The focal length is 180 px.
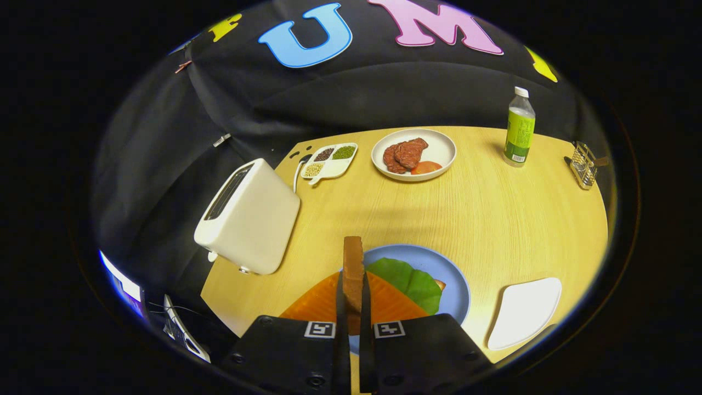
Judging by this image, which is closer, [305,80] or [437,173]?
[437,173]

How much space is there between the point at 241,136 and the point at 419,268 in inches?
38.02

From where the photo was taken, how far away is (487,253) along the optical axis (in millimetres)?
207

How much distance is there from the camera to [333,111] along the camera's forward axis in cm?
55.9

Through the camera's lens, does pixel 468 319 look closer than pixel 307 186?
Yes

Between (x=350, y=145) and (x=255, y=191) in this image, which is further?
(x=350, y=145)

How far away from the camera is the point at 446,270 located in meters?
0.205

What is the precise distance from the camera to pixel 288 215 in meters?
0.359

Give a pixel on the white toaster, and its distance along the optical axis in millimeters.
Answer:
[247, 216], 257 millimeters

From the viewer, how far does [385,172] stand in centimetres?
37.1

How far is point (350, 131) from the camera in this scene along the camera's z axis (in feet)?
2.058

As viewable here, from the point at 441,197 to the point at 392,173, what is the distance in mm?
111

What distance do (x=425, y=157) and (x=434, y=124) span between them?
0.225 m

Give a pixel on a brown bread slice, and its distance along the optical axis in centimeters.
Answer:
(354, 274), 11.8 centimeters

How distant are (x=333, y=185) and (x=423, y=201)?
0.723 feet

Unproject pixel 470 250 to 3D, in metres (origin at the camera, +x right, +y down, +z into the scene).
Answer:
(0.173, 0.079, 0.222)

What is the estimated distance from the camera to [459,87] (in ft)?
1.119

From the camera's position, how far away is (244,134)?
70.6 cm

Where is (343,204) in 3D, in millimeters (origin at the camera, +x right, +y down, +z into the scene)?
(-25, -1, 377)
